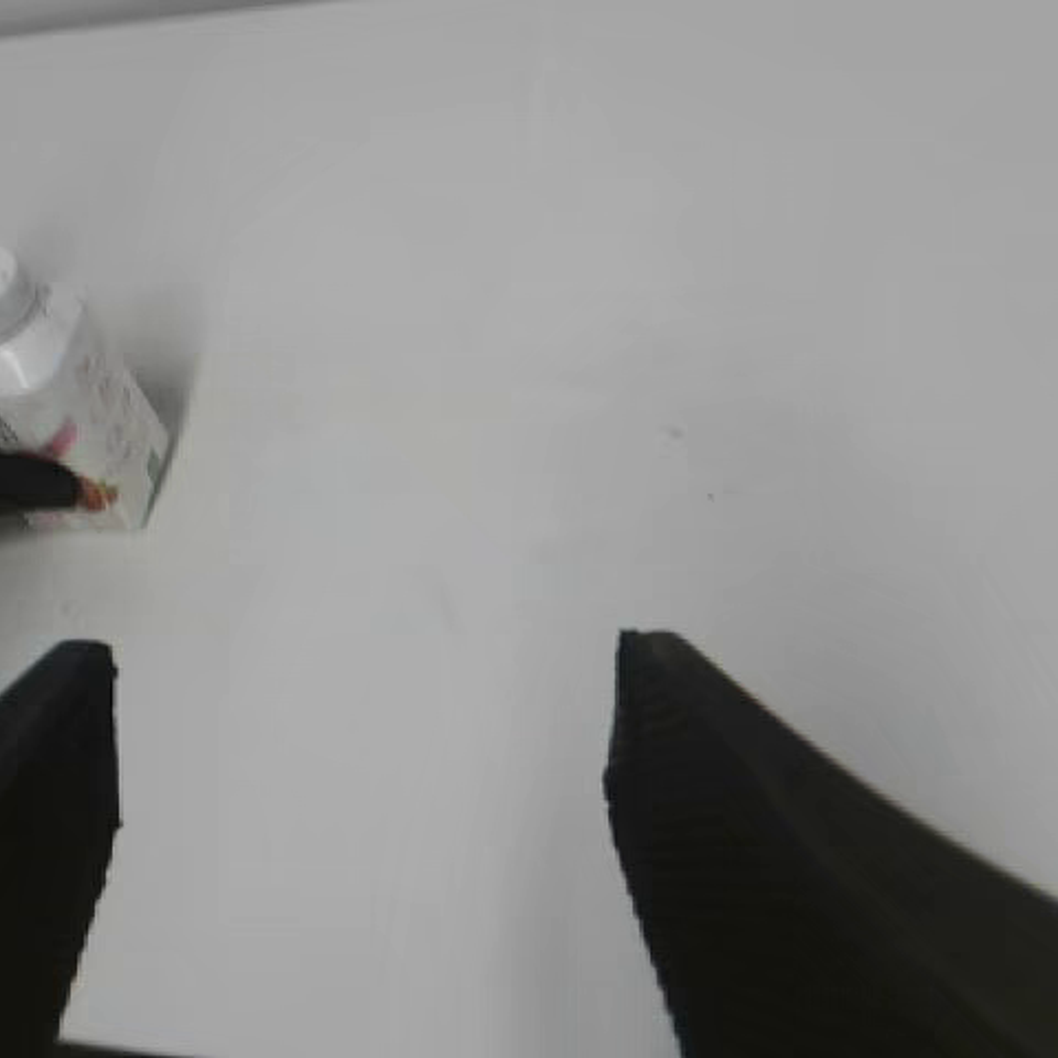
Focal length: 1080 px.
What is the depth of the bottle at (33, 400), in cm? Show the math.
Physical size ≈ 6.4 cm
Edges: (3, 449), (88, 313)
Size in pixels = √((88 − 3)² + (449 − 313)²) = 160 px
Distance = focal length × physical size ÷ size in pixels = 1080 × 6.4 ÷ 160 = 43.2 cm
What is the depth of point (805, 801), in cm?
8.4
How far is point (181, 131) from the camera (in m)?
0.62
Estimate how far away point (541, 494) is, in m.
0.43
